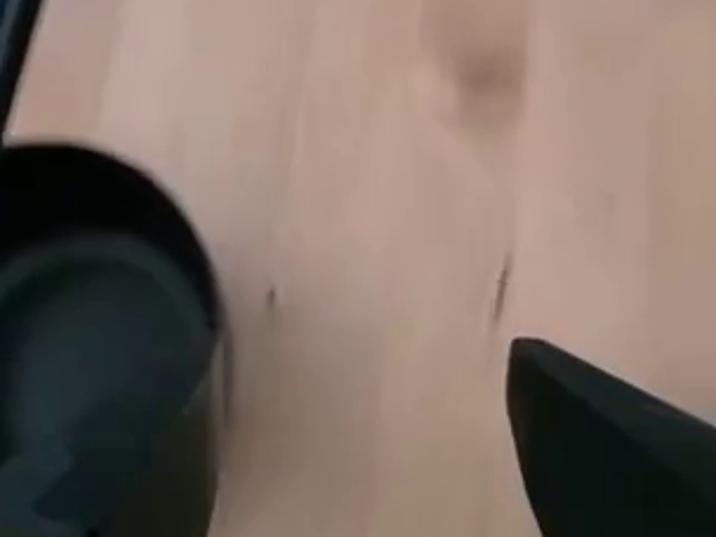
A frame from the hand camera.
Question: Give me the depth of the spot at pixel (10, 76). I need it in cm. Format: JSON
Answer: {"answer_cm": 36.6}

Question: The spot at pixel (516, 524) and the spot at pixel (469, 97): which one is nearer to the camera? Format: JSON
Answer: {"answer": "spot at pixel (516, 524)"}

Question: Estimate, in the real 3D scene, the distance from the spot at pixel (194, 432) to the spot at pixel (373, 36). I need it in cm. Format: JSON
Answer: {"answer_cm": 27.6}

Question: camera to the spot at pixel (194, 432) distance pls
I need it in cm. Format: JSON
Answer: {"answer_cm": 8.3}

